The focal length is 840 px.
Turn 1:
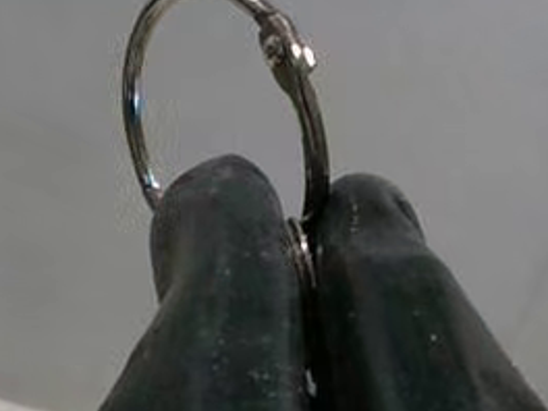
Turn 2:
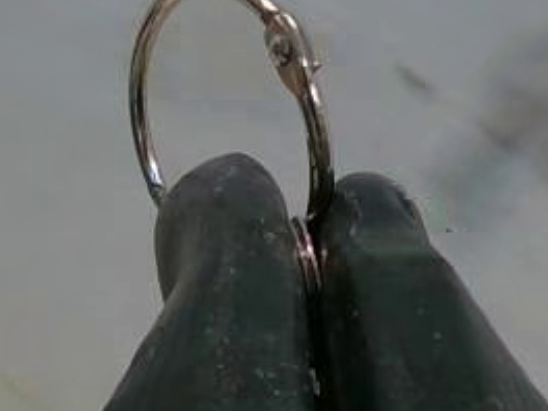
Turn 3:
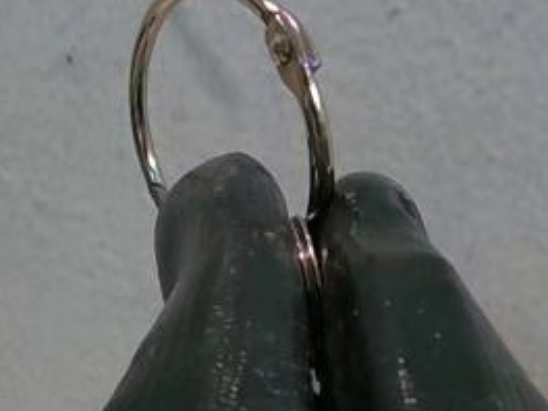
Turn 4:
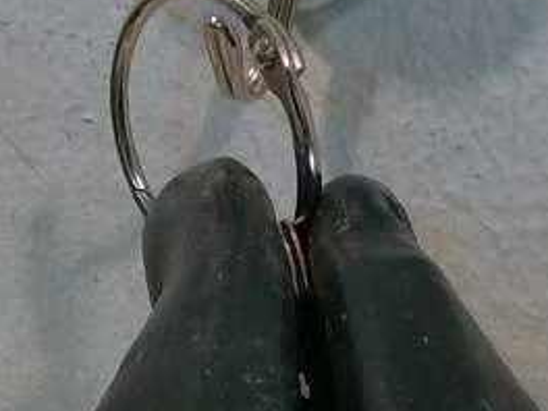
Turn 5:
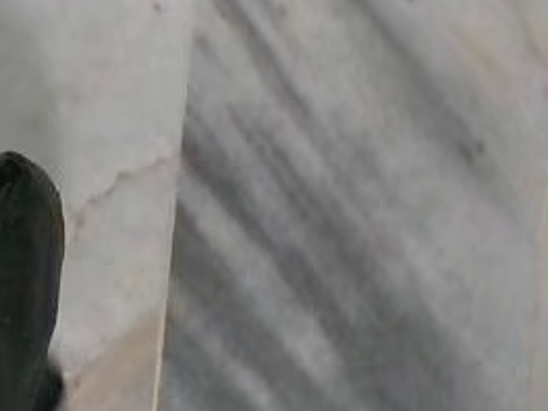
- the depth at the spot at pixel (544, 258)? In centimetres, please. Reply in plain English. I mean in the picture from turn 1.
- The estimated depth of the spot at pixel (544, 258) from the camera is 92.8 centimeters.
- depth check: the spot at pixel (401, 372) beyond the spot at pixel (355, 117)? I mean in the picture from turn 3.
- nope
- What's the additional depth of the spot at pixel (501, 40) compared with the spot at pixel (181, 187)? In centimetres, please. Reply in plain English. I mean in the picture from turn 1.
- Seen from the camera, the spot at pixel (501, 40) lies further off than the spot at pixel (181, 187) by about 72.9 centimeters.
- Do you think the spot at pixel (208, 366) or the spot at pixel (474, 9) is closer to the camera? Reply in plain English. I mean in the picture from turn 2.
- Checking the spot at pixel (208, 366) against the spot at pixel (474, 9), the one with less depth is the spot at pixel (208, 366).
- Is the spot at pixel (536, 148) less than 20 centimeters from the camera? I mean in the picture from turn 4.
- yep
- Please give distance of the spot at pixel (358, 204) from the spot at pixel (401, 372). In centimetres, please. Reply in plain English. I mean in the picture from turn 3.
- Between the spot at pixel (358, 204) and the spot at pixel (401, 372), the distance is 3.2 centimeters.
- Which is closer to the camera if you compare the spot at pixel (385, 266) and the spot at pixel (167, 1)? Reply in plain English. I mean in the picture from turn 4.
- Comparing how far the spot at pixel (385, 266) and the spot at pixel (167, 1) are from the camera, the nearer is the spot at pixel (385, 266).
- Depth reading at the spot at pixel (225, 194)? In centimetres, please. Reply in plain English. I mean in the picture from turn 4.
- From the look of it, the spot at pixel (225, 194) is 11.0 centimeters from the camera.
